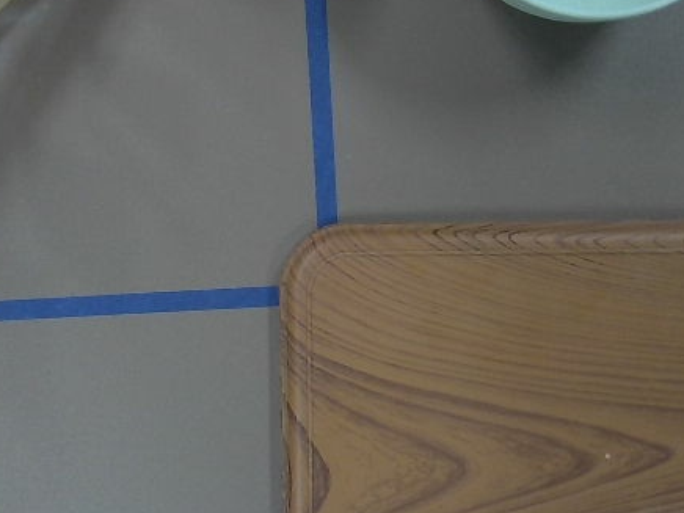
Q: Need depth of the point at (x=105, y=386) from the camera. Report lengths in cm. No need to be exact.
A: 35 cm
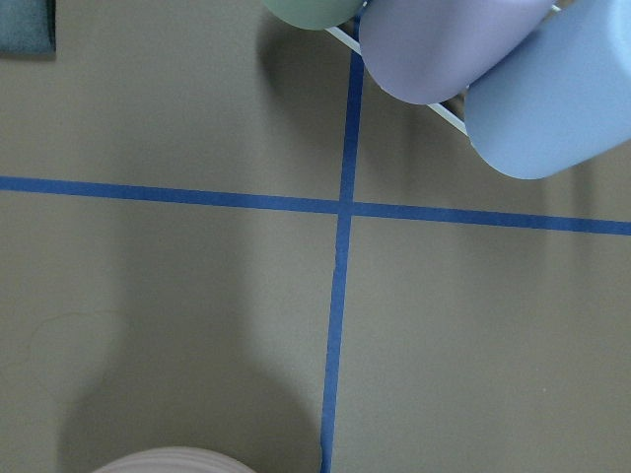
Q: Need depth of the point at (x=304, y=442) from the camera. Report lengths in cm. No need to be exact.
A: 35 cm
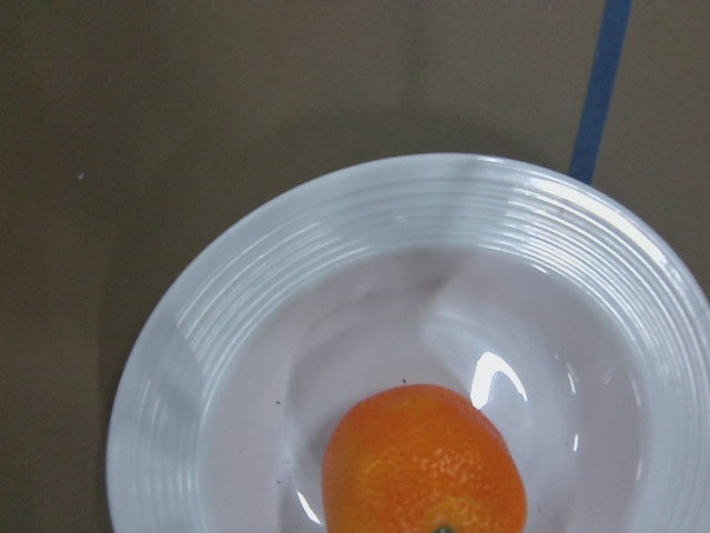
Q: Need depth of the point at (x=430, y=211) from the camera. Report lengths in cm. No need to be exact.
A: 16 cm
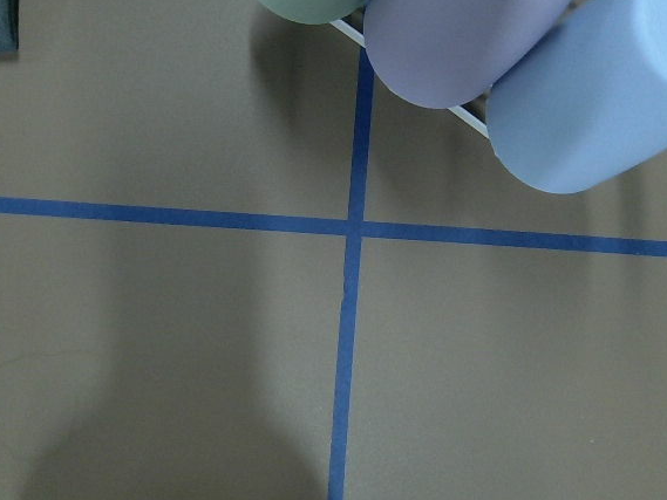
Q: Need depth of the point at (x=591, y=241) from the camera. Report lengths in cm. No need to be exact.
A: 34 cm
